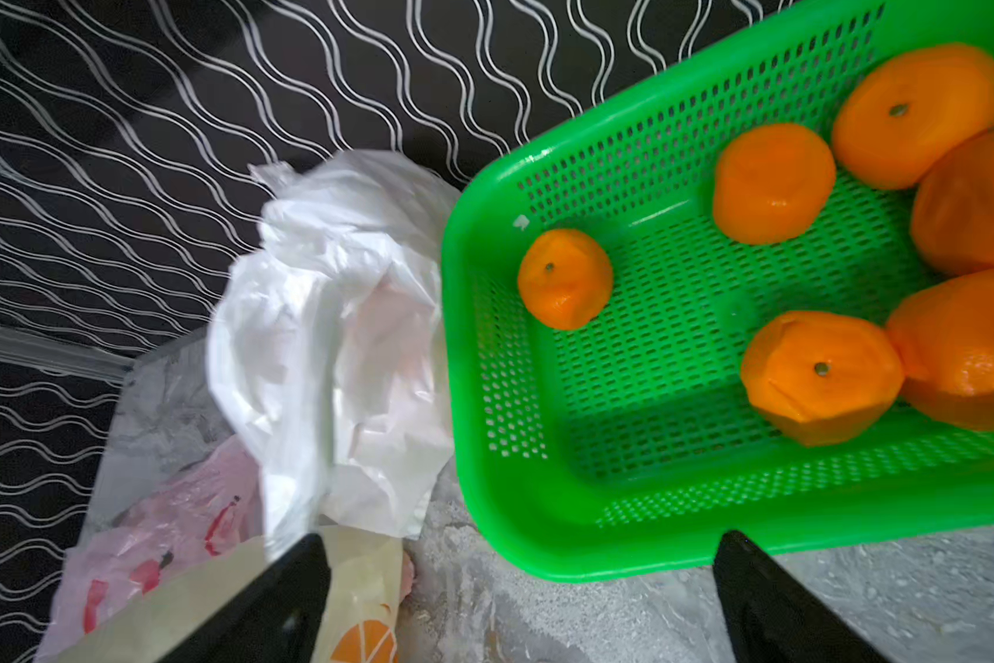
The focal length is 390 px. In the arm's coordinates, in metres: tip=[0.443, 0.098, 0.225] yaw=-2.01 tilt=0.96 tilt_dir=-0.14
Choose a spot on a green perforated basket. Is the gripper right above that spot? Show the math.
Green perforated basket: at (619, 454)
Spot straight below the gripper: (621, 544)
Gap right in the picture ≈ -0.012 m
Gap up in the picture ≈ 0.054 m
Picture right, in the arm's axes = (cos(yaw), sin(yaw)) = (cos(-2.01), sin(-2.01)) = (-0.425, -0.905)
Picture up, in the arm's axes = (-sin(yaw), cos(yaw)) = (0.905, -0.425)
Move = gap right · picture right + gap up · picture up = -0.012 · (-0.425, -0.905) + 0.054 · (0.905, -0.425) = (0.054, -0.012) m
Goal = tip + move = (0.443, 0.098) + (0.054, -0.012) = (0.497, 0.086) m
Length of the move = √(0.054² + (-0.012)²) = 0.055 m
Lined up (within 0.02 m)? 0.055 ≥ 0.02, so no
